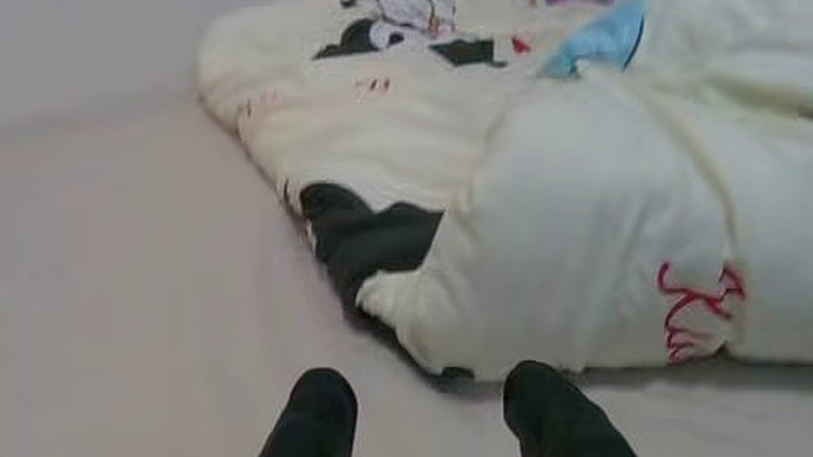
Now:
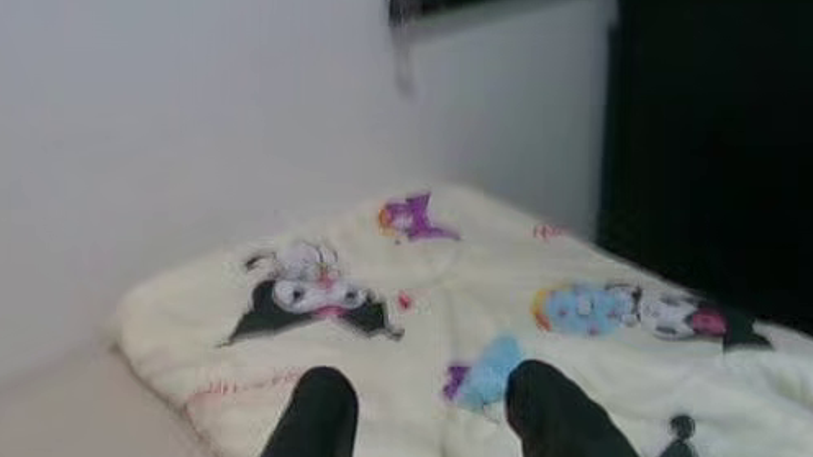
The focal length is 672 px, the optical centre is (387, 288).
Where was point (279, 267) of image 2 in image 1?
[381, 10]
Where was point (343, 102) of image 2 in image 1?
out of view
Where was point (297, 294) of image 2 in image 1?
[396, 36]
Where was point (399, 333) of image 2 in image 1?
[501, 63]
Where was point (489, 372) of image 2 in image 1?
[594, 32]
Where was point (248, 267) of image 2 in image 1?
[345, 6]
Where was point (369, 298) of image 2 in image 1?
[478, 40]
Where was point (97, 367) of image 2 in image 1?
[176, 104]
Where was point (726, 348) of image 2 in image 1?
out of view
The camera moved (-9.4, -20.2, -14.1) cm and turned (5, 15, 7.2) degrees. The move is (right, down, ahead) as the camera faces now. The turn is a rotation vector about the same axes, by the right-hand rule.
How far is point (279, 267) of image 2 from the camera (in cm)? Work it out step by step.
Match in image 1: (381, 10)
Lens distortion: small
With the camera's turn undone = (381, 10) rotated by (-5, -15, -7.2) degrees = (172, 80)
Disparity in y = 80 - 267 = -187 px
Pixels from centre = 80 - 288 = -208 px
Depth = (focal length · move down - pixels from centre · move ahead) / disparity = (672 · (-20.2) - (-208) · (-14.1)) / (-187) = (-13574.4 - 2932.8) / (-187) = -16507.2 / (-187) = 88.3 cm
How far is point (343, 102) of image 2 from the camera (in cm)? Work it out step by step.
Match in image 1: out of view, so can't triangulate
Estimated depth ≈ 96.7 cm
